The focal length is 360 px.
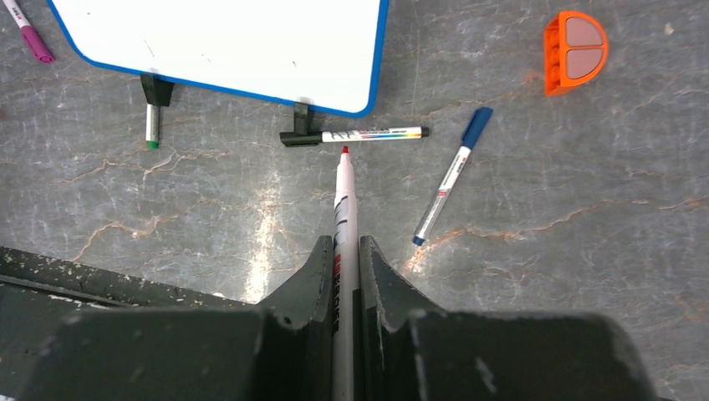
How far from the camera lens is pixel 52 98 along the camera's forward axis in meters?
0.381

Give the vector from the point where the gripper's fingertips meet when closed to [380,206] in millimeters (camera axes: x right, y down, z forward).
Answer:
(27, -12, 196)

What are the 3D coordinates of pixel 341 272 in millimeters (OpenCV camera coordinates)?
(-4, 24, 120)

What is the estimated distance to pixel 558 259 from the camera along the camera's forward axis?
0.329 metres

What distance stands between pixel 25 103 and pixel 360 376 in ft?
1.583

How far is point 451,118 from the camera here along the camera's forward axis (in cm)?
33.9

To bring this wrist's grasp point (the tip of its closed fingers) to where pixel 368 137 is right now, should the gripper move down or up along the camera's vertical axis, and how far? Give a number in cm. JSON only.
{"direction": "up", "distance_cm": 7.7}

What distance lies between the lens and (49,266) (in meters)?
0.382

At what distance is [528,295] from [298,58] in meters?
0.294

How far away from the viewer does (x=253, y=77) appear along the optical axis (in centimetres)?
32.1

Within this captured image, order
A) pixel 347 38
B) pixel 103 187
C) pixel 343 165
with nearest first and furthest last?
pixel 343 165, pixel 347 38, pixel 103 187

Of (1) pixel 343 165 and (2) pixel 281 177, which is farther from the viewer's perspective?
(2) pixel 281 177

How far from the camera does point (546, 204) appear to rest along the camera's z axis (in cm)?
33.1

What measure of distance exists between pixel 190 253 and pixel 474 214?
28.3 centimetres

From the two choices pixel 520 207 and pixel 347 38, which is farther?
pixel 520 207

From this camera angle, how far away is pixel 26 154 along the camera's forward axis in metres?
0.384

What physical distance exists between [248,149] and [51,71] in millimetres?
236

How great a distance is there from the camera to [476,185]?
1.104 feet

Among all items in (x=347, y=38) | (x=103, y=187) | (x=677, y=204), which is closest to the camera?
(x=347, y=38)

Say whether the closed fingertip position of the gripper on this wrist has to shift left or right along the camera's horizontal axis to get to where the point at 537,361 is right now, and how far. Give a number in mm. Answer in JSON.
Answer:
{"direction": "right", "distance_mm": 17}

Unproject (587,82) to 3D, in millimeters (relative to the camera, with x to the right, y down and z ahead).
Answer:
(215, -110, 328)

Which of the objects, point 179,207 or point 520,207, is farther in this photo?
point 179,207

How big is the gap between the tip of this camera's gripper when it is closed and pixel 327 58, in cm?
19.6

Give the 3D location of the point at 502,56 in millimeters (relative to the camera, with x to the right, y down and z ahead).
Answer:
(139, -136, 335)

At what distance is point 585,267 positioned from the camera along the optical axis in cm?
32.7

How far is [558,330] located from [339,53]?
0.286 m

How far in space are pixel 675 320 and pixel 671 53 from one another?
0.239 meters
